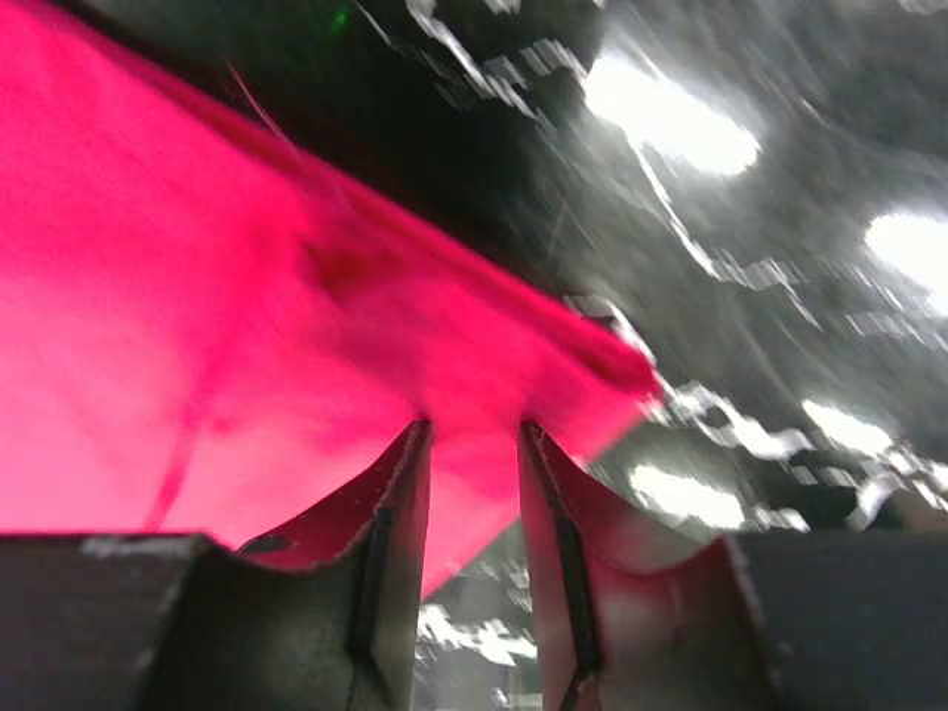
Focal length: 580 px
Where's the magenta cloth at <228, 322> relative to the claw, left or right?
Confirmed: left.
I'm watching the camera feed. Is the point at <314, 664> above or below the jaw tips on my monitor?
In the picture, the point at <314, 664> is below the jaw tips.
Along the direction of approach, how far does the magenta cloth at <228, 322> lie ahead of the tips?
The magenta cloth at <228, 322> is 0.5 in ahead.
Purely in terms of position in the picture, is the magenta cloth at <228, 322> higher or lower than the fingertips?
In the picture, the magenta cloth at <228, 322> appears higher than the fingertips.
